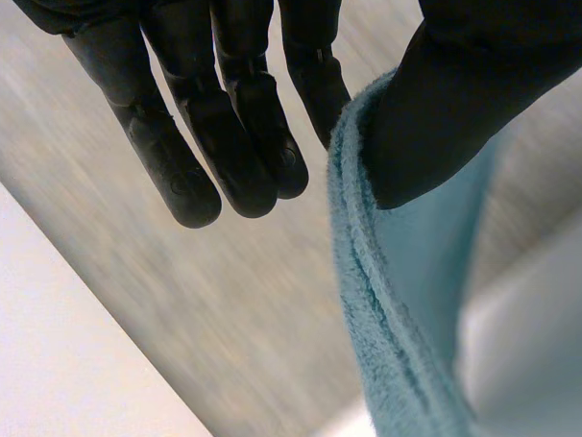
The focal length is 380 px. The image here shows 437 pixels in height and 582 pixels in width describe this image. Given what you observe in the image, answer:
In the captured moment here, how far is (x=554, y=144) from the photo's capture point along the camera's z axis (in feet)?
1.945

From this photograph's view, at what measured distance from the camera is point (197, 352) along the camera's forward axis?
0.590 m

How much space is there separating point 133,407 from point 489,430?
0.426 m

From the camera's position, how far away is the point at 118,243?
59.1 cm

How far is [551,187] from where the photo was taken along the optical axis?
0.592m

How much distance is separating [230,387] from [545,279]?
1.608 feet

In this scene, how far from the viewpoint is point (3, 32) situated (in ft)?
1.959

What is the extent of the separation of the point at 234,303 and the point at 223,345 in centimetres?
6.8

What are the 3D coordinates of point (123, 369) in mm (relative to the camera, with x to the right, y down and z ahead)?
(-234, 211, 524)

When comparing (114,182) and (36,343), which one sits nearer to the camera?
(36,343)

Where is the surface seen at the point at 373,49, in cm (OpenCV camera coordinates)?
(13.0, -26.7, 59.3)

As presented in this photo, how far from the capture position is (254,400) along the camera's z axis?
1.934ft

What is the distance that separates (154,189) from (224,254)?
0.150 meters

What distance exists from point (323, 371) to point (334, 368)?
19 mm

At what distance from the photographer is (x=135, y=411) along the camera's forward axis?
1.595 feet

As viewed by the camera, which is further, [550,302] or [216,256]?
[216,256]

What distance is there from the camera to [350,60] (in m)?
0.593

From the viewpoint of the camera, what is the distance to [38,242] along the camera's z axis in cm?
57.8

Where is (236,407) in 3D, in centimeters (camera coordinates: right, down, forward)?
(-8.5, 29.8, 59.0)

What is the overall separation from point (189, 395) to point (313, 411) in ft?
0.645
